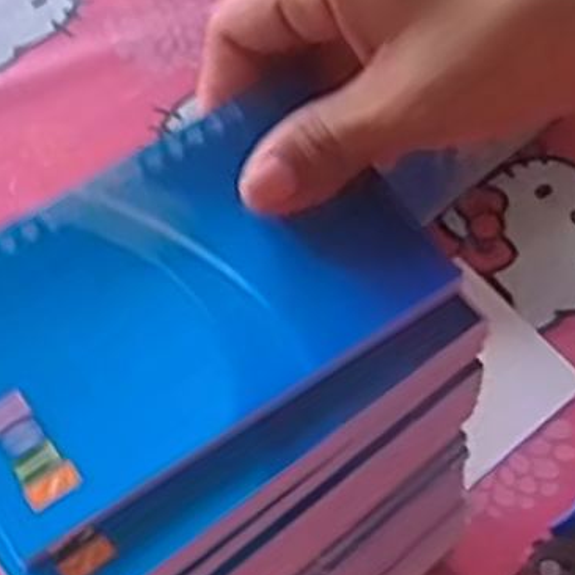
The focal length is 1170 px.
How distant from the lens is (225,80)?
0.326 meters

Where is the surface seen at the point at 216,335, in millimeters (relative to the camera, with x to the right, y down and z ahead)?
(-18, 12, 306)

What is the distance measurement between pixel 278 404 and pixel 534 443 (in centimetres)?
20.3

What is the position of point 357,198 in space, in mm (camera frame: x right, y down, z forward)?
(19, -24, 317)

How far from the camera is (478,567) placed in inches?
17.65

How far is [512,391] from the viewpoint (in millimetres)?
483

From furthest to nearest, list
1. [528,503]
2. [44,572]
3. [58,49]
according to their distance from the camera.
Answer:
[58,49], [528,503], [44,572]

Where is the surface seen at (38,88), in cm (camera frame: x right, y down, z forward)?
(-12.0, -9.6, 57.8)

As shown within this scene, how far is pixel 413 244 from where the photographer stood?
0.310 metres

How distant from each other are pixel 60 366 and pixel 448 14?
0.432 feet

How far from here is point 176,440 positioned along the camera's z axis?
0.296 m

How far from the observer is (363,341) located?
0.304 metres

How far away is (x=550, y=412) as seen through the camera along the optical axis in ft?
1.561

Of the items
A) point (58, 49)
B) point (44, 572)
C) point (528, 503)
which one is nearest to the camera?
point (44, 572)

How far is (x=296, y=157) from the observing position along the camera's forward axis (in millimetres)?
310

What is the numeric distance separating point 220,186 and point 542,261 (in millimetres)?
229

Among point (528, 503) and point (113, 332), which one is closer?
point (113, 332)

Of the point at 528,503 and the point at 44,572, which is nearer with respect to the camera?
the point at 44,572

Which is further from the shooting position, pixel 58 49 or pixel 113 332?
pixel 58 49

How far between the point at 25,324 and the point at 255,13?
10.1cm

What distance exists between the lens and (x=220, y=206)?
0.317 metres

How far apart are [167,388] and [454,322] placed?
76mm

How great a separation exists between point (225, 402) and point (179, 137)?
7.5cm
